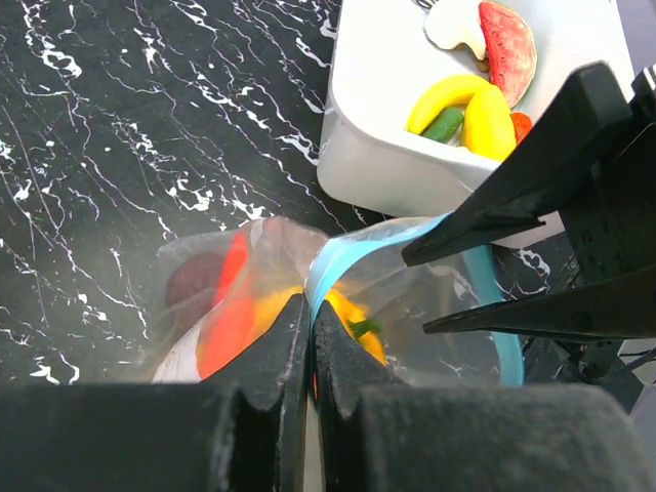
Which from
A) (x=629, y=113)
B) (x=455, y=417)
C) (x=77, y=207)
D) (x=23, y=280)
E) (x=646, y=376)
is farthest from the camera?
(x=646, y=376)

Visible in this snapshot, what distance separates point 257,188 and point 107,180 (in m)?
0.139

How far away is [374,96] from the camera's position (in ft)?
1.772

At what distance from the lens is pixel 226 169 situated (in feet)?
1.450

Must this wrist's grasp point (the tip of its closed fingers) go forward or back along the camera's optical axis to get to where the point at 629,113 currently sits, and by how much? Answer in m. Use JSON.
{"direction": "back", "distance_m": 0.020}

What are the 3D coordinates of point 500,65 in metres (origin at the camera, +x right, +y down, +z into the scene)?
(0.226, -0.237, 0.584)

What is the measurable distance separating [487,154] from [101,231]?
405mm

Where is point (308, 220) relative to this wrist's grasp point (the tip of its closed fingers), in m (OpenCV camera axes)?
(-0.015, -0.045, 0.299)

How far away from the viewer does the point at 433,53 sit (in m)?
0.607

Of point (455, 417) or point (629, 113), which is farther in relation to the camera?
point (629, 113)

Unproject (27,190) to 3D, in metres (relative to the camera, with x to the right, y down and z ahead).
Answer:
(-0.260, -0.048, 0.372)

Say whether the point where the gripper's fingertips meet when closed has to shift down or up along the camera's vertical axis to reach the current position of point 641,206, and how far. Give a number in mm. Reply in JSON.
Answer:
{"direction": "up", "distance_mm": 33}

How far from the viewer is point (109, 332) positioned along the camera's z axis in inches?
13.77

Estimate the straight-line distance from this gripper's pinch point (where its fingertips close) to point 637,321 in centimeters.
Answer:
10.0

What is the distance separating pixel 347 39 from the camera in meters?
0.356

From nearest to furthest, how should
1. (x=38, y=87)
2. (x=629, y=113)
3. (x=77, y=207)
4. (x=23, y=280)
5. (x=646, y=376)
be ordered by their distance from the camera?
(x=629, y=113) → (x=23, y=280) → (x=77, y=207) → (x=38, y=87) → (x=646, y=376)

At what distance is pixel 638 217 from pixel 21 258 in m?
0.406

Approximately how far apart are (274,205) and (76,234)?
7.05 inches

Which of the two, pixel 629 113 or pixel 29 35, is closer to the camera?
pixel 629 113

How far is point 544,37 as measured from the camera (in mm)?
603

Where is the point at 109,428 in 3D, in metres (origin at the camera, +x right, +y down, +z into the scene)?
(-0.016, 0.013, 0.032)

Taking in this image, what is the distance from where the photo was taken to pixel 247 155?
456mm

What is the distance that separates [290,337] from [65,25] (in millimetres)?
503

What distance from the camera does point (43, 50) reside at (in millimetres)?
430

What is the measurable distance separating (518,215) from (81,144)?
1.264 ft

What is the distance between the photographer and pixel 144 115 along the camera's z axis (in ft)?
1.433
